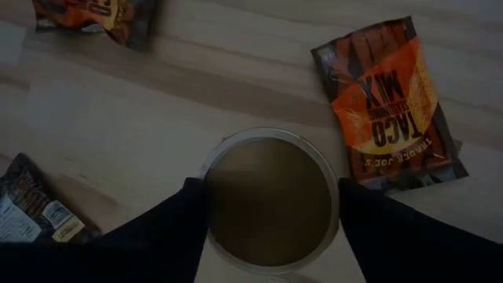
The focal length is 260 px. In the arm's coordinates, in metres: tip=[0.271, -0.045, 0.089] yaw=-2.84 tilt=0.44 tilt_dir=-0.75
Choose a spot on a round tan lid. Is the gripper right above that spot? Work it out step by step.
Round tan lid: pixel (270, 196)
Going straight down, the gripper lands at: (278, 187)
Gap right in the picture ~ 0.000 m
Gap up in the picture ~ -0.001 m
Picture right, in the arm's axes = (cos(yaw), sin(yaw)) = (cos(-2.84), sin(-2.84)) = (-0.955, -0.297)
Picture up, in the arm's axes = (-sin(yaw), cos(yaw)) = (0.297, -0.955)
Move = gap right * picture right + gap up * picture up = 0.000 * (-0.955, -0.297) + (-0.001) * (0.297, -0.955) = (0.000, 0.001) m
New position = tip + move = (0.271, -0.045) + (0.000, 0.001) = (0.271, -0.044) m
Length of the move = sqrt(0.000**2 + 0.001**2) = 0.001 m
Lined up (within 0.02 m)? 0.001 < 0.02, so yes
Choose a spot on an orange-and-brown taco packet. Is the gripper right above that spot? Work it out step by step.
Orange-and-brown taco packet: pixel (390, 110)
Going straight down, the gripper lands at: (278, 187)
Gap right in the picture ~ 0.069 m
Gap up in the picture ~ 0.043 m
Picture right, in the arm's axes = (cos(yaw), sin(yaw)) = (cos(-2.84), sin(-2.84)) = (-0.955, -0.297)
Picture up, in the arm's axes = (-sin(yaw), cos(yaw)) = (0.297, -0.955)
Move = gap right * picture right + gap up * picture up = 0.069 * (-0.955, -0.297) + 0.043 * (0.297, -0.955) = (-0.053, -0.062) m
New position = tip + move = (0.271, -0.045) + (-0.053, -0.062) = (0.218, -0.107) m
Length of the move = sqrt((-0.053)**2 + (-0.062)**2) = 0.082 m
Lined up (within 0.02 m)? 0.082 >= 0.02, so no
